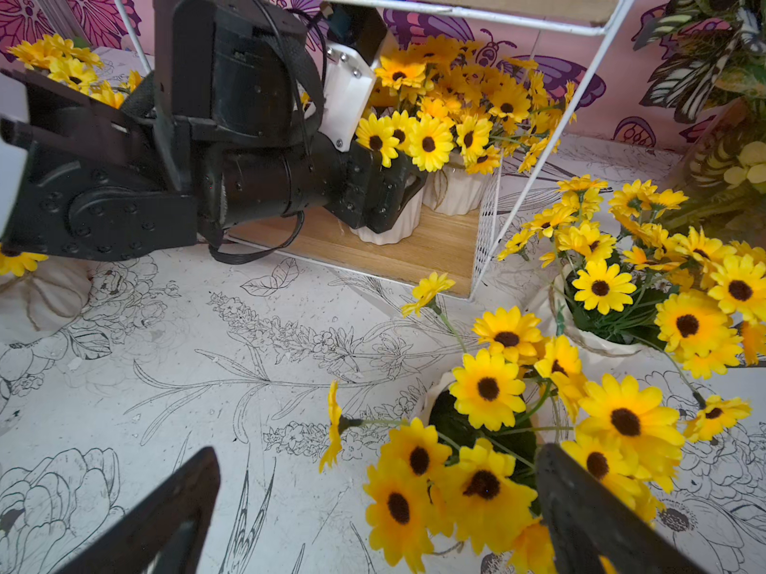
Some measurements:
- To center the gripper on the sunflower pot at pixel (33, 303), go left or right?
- Pretty sure it's left.
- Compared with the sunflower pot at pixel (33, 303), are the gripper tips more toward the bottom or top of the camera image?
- The gripper tips are closer to the bottom edge than the sunflower pot at pixel (33, 303).
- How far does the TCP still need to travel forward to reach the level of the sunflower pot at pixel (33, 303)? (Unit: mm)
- Around 190 millimeters forward.
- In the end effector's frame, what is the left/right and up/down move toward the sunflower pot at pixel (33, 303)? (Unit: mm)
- Move the gripper 319 millimeters left and 61 millimeters down.
